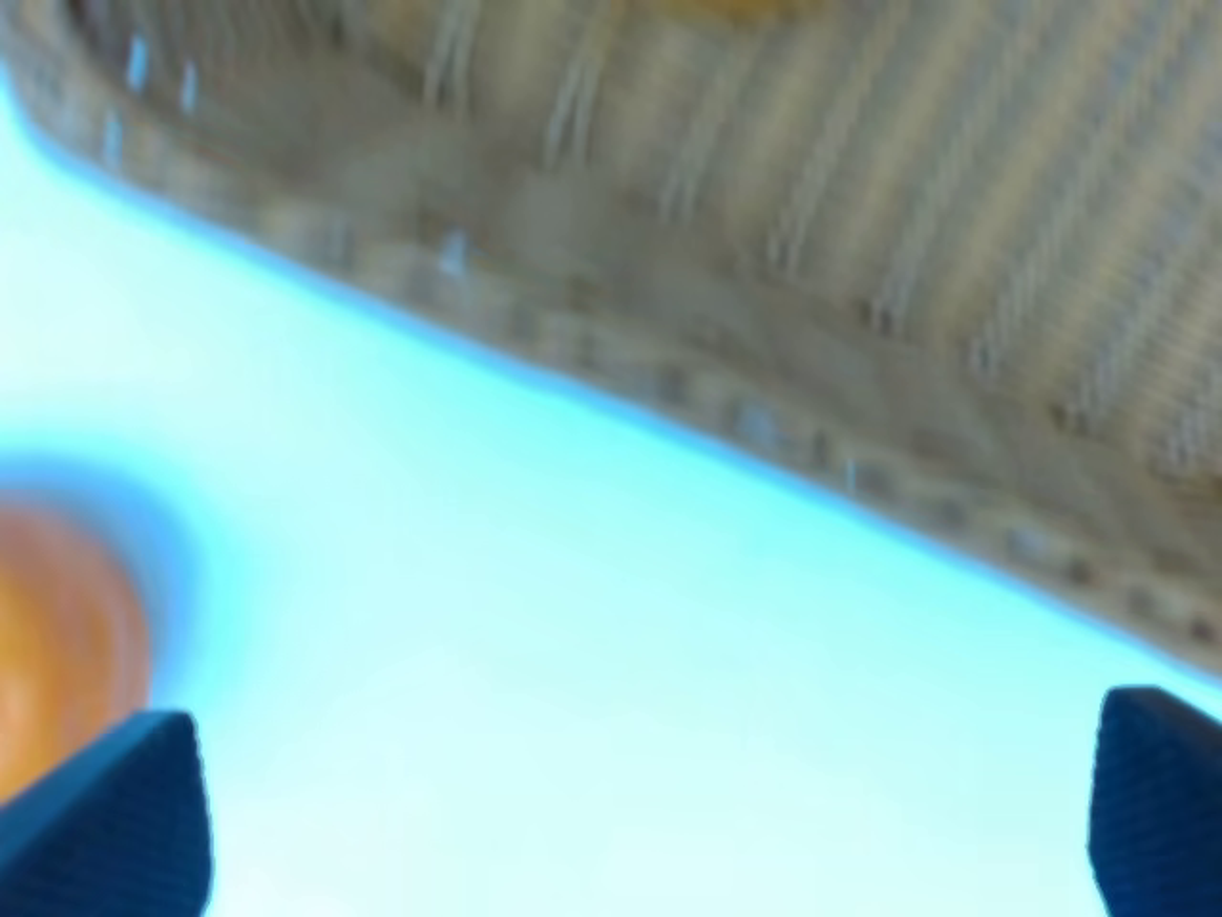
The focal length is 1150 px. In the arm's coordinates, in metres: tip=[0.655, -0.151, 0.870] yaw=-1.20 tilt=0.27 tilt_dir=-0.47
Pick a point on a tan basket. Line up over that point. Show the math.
Tan basket: at (892, 243)
Spot straight below the gripper: (497, 471)
Gap right in the image ~ 0.075 m
Gap up in the image ~ 0.049 m
Image right, in the arm's axes = (cos(yaw), sin(yaw)) = (cos(-1.20), sin(-1.20)) = (0.362, -0.932)
Image up, in the arm's axes = (-sin(yaw), cos(yaw)) = (0.932, 0.362)
Move = gap right * image right + gap up * image up = 0.075 * (0.362, -0.932) + 0.049 * (0.932, 0.362) = (0.073, -0.052) m
New position = tip + move = (0.655, -0.151) + (0.073, -0.052) = (0.728, -0.203) m
Distance to move = sqrt(0.073**2 + (-0.052)**2) = 0.090 m
Lined up before moving (within 0.02 m)? 0.090 >= 0.02, so no
